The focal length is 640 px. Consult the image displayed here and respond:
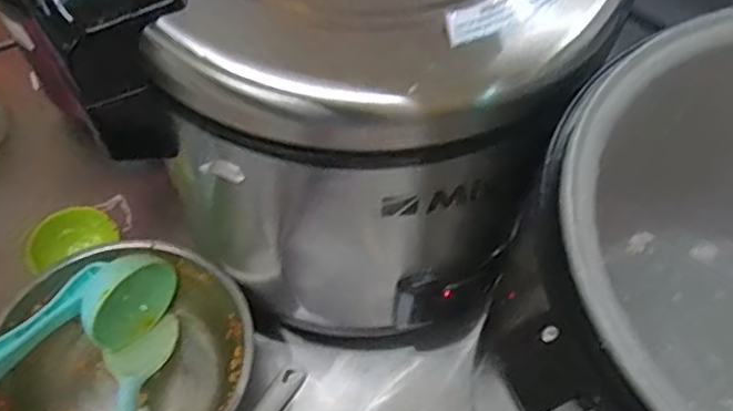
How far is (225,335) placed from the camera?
61.0 centimetres

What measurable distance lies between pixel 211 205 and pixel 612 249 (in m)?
0.36

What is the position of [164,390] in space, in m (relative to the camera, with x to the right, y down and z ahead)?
(-0.197, 0.181, 0.606)

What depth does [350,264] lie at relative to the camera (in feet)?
2.55

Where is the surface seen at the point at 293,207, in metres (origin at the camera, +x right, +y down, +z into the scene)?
(-0.070, 0.003, 0.610)

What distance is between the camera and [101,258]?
61.1 cm

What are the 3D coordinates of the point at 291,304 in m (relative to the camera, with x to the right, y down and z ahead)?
(-0.079, 0.103, 0.658)

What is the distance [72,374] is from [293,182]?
298 mm

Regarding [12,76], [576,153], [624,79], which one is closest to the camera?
[576,153]

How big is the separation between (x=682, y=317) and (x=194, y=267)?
0.45 metres

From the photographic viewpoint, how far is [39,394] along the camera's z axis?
1.970 ft

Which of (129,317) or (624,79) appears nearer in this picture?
(624,79)

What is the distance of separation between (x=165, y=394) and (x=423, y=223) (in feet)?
0.99

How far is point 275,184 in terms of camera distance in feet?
1.94

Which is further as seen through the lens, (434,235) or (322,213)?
(322,213)

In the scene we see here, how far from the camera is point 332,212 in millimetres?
645

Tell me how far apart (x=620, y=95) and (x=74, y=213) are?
0.54m

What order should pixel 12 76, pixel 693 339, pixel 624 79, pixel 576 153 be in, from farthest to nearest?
1. pixel 12 76
2. pixel 693 339
3. pixel 624 79
4. pixel 576 153

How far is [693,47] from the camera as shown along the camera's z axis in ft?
1.38

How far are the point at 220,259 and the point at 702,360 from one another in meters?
0.45

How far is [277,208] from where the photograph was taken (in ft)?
1.98

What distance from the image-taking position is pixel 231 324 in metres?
0.60

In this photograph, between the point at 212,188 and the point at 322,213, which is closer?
the point at 212,188
